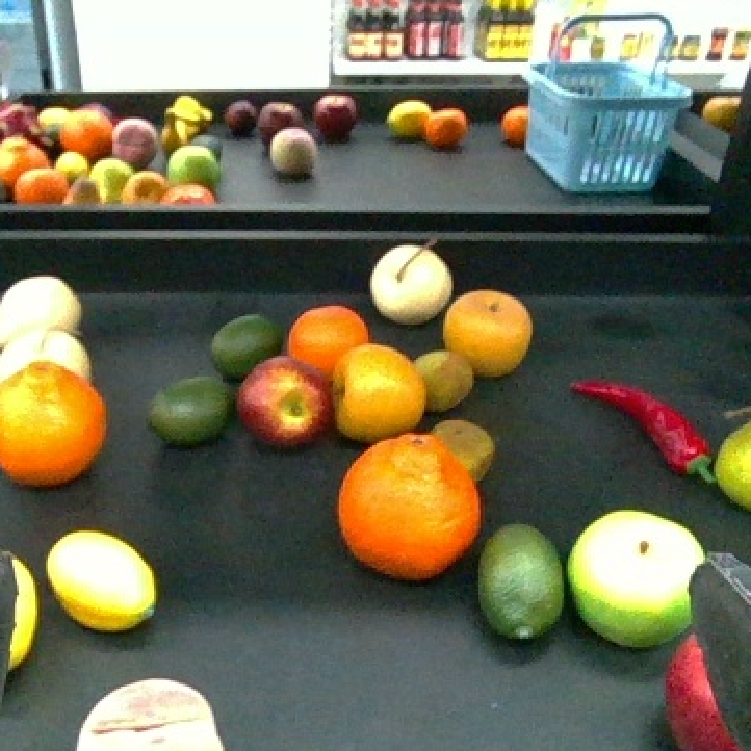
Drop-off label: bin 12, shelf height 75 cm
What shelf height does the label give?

75 cm

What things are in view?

Oranges, green and yellow fruits, pale round fruits, a red chili pepper, a blue basket and bottles on a shelf are in view.

How far forward is the pale peach located at 150,749, measured from the fingertips along where the gripper points? (Unit: cm)

19.2 centimeters

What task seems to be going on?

A gripper seems to be picking up or sorting fruit on a dark surface.

Find the left/right offset of the pale peach located at 150,749 relative to the tips of the gripper. (Unit: cm)

7.2 centimeters to the left

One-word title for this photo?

Fruit

